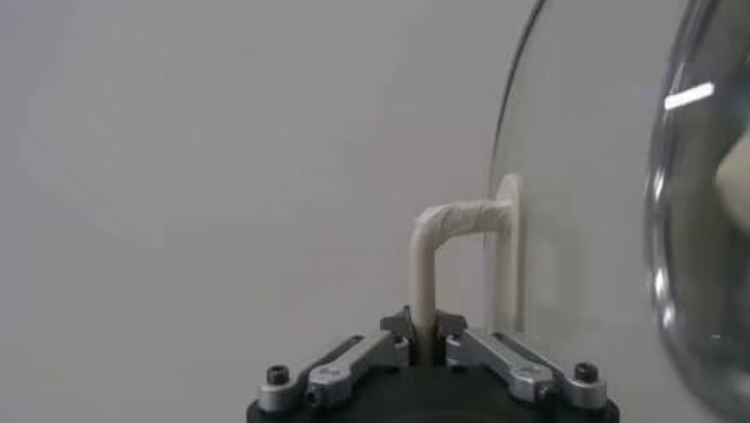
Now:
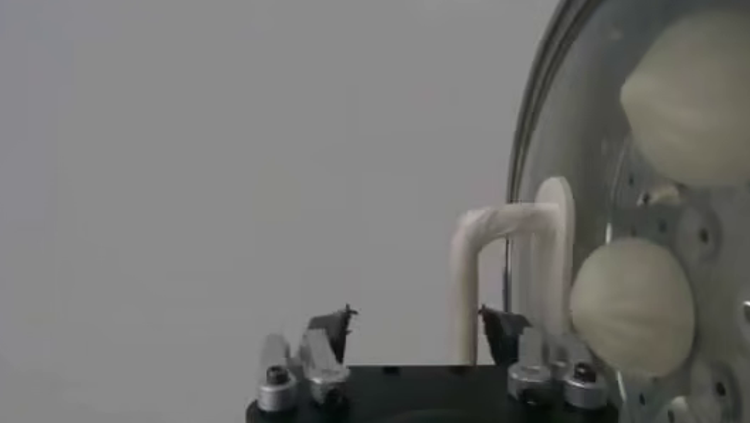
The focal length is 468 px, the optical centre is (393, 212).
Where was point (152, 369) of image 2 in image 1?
[307, 256]
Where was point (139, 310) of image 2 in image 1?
[305, 205]
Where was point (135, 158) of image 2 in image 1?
[322, 84]
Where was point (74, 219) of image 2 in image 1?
[269, 125]
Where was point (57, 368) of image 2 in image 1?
[236, 240]
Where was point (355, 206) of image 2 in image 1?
[497, 149]
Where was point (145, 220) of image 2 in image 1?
[322, 134]
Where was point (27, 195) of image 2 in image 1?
[239, 102]
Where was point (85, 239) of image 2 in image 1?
[275, 142]
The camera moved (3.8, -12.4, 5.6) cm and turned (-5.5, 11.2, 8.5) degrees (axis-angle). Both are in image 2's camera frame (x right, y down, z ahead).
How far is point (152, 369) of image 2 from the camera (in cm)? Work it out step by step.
Same point in image 1: (307, 256)
Lens distortion: small
With the camera's turn undone = (307, 256) rotated by (5.5, -11.2, -8.5) degrees = (213, 232)
Parallax in y = 232 − 369 = -137 px
Pixels from centre = 232 − 212 = 20 px
Depth = (focal length × move down − pixels from centre × move ahead) ÷ parallax = (468 × (-12.4) − 20 × 5.6) ÷ (-137) = (-5803.2 − 112) ÷ (-137) = -5915.2 ÷ (-137) = 43.2 cm
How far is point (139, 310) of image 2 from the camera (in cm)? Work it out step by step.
Same point in image 1: (305, 205)
Lens distortion: small
With the camera's turn undone = (305, 205) rotated by (5.5, -11.2, -8.5) degrees = (201, 179)
Parallax in y = 179 − 310 = -131 px
Pixels from centre = 179 − 212 = -33 px
Depth = (focal length × move down − pixels from centre × move ahead) ÷ parallax = (468 × (-12.4) − (-33) × 5.6) ÷ (-131) = (-5803.2 − (-184.8)) ÷ (-131) = -5618.4 ÷ (-131) = 42.9 cm
